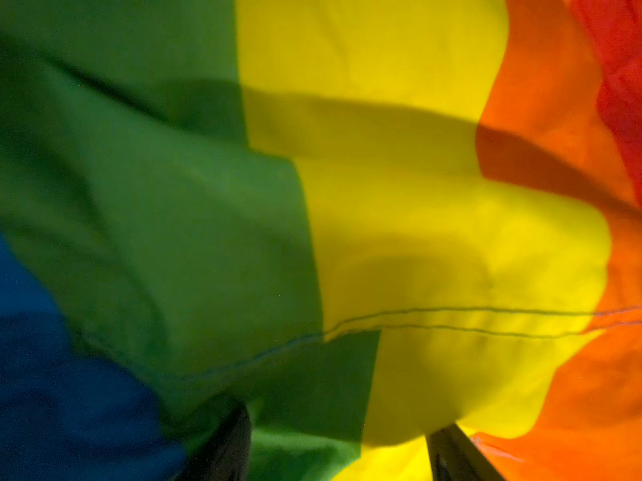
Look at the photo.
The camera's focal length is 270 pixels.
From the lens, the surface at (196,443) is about 0.079 m away.
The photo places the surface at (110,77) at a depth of 0.071 m.
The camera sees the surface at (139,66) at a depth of 0.071 m.
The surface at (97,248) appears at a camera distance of 0.075 m.
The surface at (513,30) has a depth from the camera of 0.080 m.
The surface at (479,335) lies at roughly 0.087 m from the camera.
